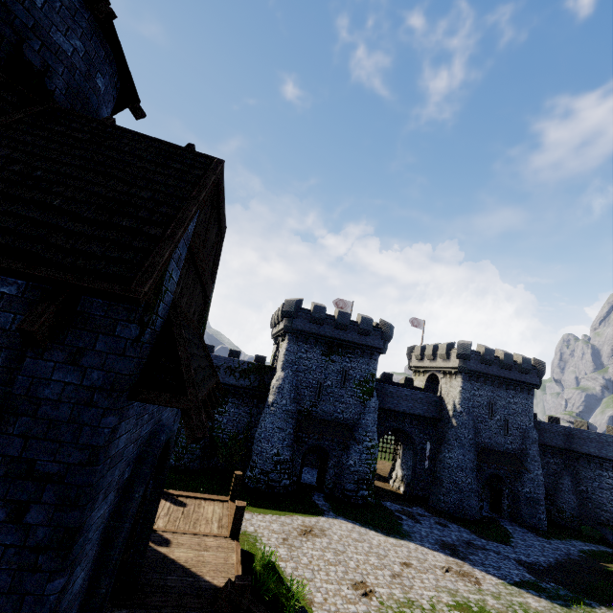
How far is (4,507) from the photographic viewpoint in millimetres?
2887

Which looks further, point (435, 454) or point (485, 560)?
point (435, 454)

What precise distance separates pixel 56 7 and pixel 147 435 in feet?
26.5

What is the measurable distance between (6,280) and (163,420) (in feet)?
13.7

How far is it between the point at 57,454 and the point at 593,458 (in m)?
49.3

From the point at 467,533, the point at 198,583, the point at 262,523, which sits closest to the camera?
the point at 198,583

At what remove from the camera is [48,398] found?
312cm

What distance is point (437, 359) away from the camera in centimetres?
3772

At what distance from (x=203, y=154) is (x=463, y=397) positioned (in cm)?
3577

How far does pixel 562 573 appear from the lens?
22.1 m

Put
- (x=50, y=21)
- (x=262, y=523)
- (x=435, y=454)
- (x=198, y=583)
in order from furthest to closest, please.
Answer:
1. (x=435, y=454)
2. (x=262, y=523)
3. (x=198, y=583)
4. (x=50, y=21)

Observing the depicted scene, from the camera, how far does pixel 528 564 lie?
73.3 ft

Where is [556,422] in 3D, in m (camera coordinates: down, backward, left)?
(15.41, -40.59, -33.17)

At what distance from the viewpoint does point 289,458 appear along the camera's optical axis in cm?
2747

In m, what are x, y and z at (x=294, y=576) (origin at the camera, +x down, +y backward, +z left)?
(13.32, -15.14, 0.59)

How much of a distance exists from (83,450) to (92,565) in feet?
7.05

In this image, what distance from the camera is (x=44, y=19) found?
557cm

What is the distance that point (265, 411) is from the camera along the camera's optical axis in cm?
2841

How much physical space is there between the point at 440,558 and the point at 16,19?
29.2m

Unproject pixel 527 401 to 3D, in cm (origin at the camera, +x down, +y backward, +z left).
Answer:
(1092, -3512, -2530)

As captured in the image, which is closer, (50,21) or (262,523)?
(50,21)

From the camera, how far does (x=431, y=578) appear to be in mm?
17406

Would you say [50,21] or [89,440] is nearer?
[89,440]
